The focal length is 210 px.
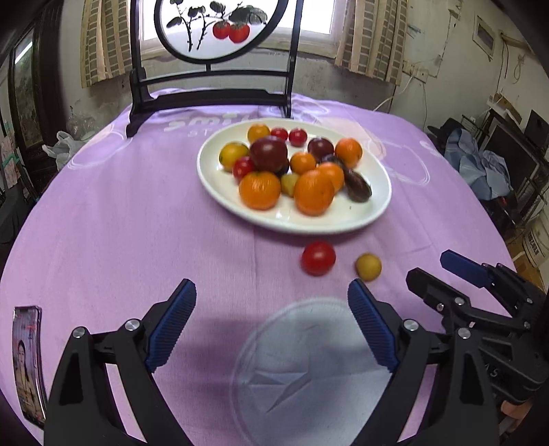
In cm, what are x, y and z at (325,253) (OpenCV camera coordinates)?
(4.6, 2.3, 17.6)

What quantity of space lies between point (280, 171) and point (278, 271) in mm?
120

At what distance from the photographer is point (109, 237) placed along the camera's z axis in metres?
0.19

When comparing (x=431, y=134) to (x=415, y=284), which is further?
(x=431, y=134)

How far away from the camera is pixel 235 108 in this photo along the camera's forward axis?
42.6 cm

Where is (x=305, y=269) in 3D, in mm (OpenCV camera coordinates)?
(32, 41, 193)

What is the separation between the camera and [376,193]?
0.822ft

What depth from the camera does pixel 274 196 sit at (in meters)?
0.22

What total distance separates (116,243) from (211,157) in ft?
0.53

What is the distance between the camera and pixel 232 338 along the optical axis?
0.15 m

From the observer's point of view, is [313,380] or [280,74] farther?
[280,74]

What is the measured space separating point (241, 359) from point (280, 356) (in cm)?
3.0

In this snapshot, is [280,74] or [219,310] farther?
[280,74]

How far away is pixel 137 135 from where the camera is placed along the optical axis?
352 millimetres

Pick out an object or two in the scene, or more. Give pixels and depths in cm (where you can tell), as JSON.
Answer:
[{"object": "small yellow fruit", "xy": [368, 267], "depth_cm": 17.9}, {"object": "phone", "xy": [27, 363]}, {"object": "loose red tomato", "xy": [318, 257], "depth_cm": 17.5}, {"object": "white oval plate", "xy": [219, 185]}, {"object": "round painted screen", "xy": [213, 31]}]

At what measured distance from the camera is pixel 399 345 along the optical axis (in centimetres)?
6.1

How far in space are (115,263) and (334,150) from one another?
0.32m

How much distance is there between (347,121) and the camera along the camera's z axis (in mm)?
418
